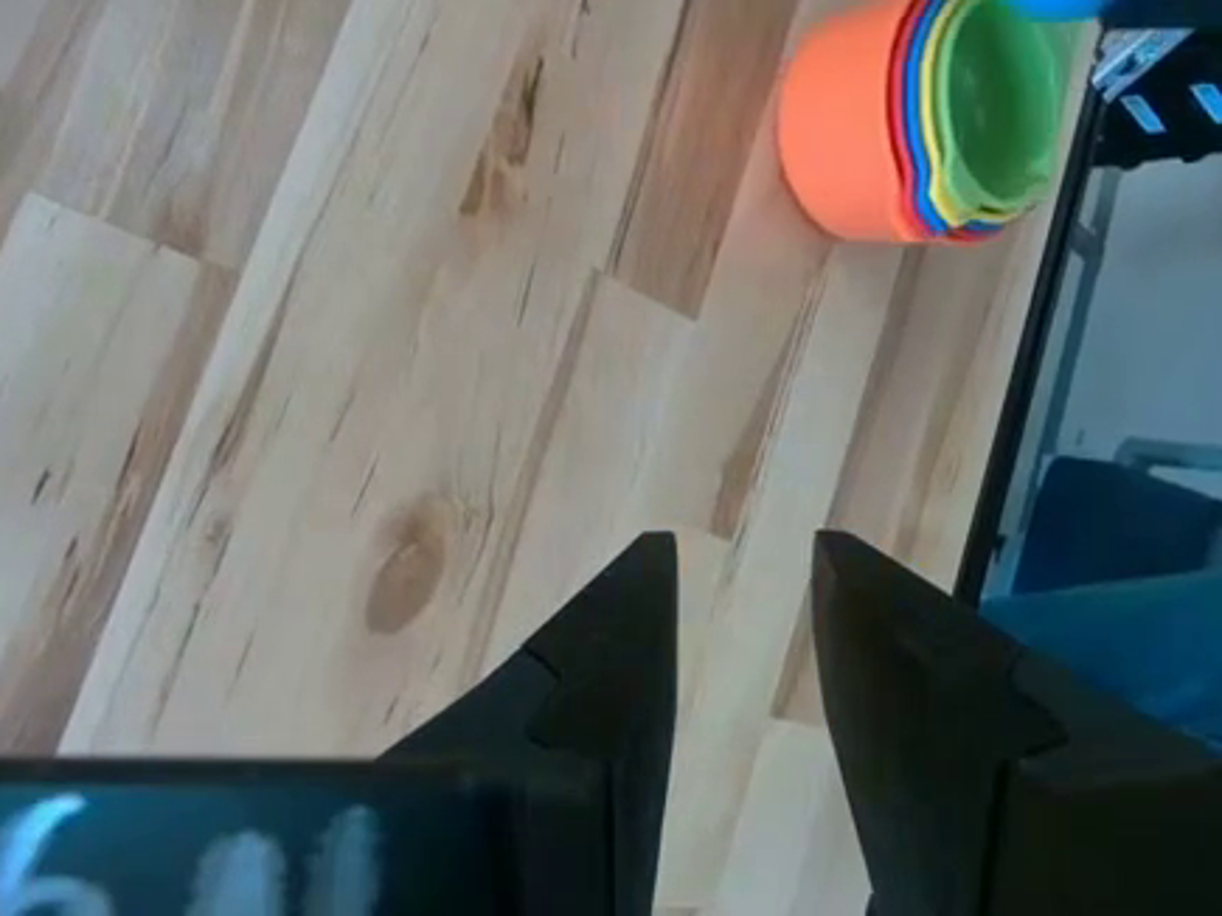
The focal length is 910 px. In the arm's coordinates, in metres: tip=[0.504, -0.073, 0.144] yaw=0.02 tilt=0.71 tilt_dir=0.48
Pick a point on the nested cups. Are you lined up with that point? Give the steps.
Nested cups: pixel (925, 108)
Where the gripper would land, going straight down: (343, 470)
Offset right in the image ≈ 0.148 m
Offset up in the image ≈ 0.102 m
Image right, in the arm's axes = (cos(yaw), sin(yaw)) = (cos(0.02), sin(0.02)) = (1.000, 0.020)
Image up, in the arm's axes = (-sin(yaw), cos(yaw)) = (-0.020, 1.000)
Move = offset right · image right + offset up · image up = 0.148 · (1.000, 0.020) + 0.102 · (-0.020, 1.000) = (0.146, 0.105) m
New position = tip + move = (0.504, -0.073) + (0.146, 0.105) = (0.650, 0.032) m
Distance to move = √(0.146² + 0.105²) = 0.180 m
Lined up (within 0.02 m)? 0.180 ≥ 0.02, so no
